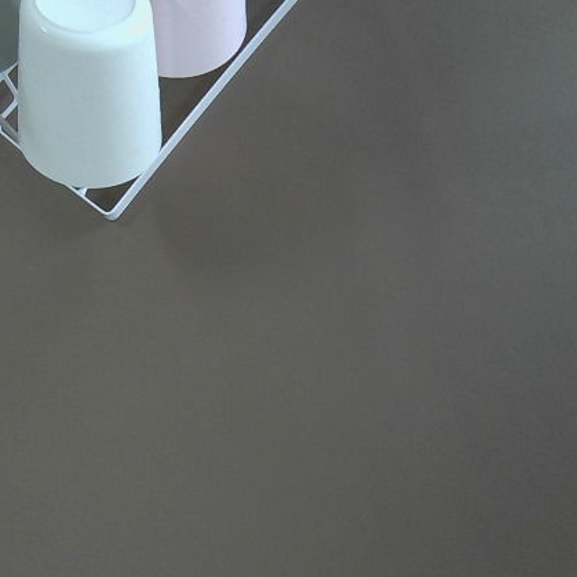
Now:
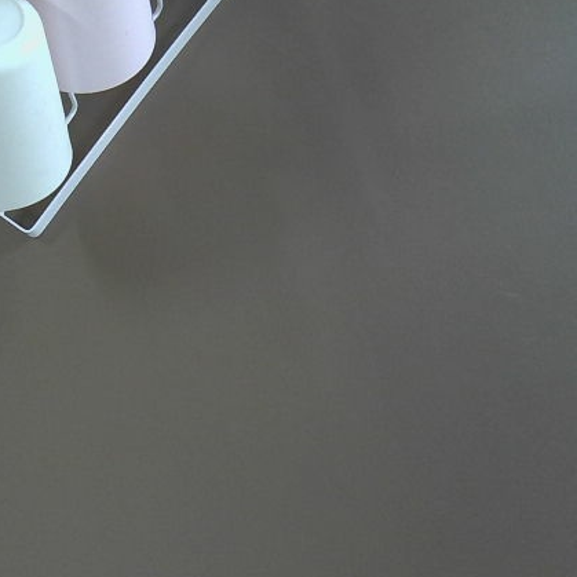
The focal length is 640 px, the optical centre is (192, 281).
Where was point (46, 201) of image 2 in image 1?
[128, 184]
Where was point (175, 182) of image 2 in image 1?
[251, 171]
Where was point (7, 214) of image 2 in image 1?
[88, 194]
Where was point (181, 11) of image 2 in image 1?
[261, 5]
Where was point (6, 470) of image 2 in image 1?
[76, 443]
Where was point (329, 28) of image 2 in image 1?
[408, 26]
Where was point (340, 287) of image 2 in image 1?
[412, 279]
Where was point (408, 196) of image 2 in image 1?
[483, 192]
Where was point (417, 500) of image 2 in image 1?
[484, 494]
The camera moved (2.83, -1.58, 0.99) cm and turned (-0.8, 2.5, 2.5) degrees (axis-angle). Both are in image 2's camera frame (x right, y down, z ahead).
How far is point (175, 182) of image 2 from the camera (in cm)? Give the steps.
In image 1: (251, 171)
Lens distortion: small
With the camera's turn undone = (251, 171) rotated by (0.8, -2.5, -2.5) degrees = (218, 160)
Parallax in x = 218 - 175 = 43 px
Pixels from centre = 218 - 192 = 26 px
Depth = (focal length * move right - pixels from centre * move ahead) / parallax = (640 * 2.83 - 26 * 0.99) / 43 = (1811.2 - 25.74) / 43 = 1785.46 / 43 = 41.5 cm
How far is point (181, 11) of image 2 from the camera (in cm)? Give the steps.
In image 1: (261, 5)
Lens distortion: small
With the camera's turn undone = (261, 5) rotated by (0.8, -2.5, -2.5) degrees = (221, -7)
Parallax in x = 221 - 181 = 40 px
Pixels from centre = 221 - 192 = 29 px
Depth = (focal length * move right - pixels from centre * move ahead) / parallax = (640 * 2.83 - 29 * 0.99) / 40 = (1811.2 - 28.71) / 40 = 1782.49 / 40 = 44.6 cm
